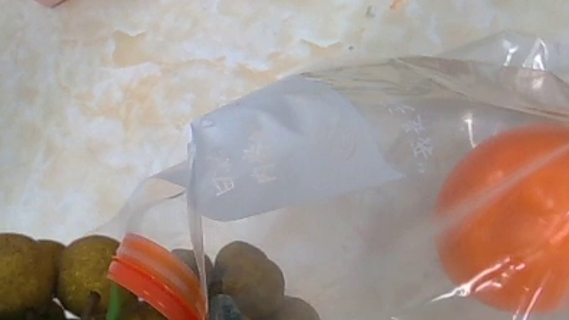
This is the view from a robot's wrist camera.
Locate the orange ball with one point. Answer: column 542, row 212
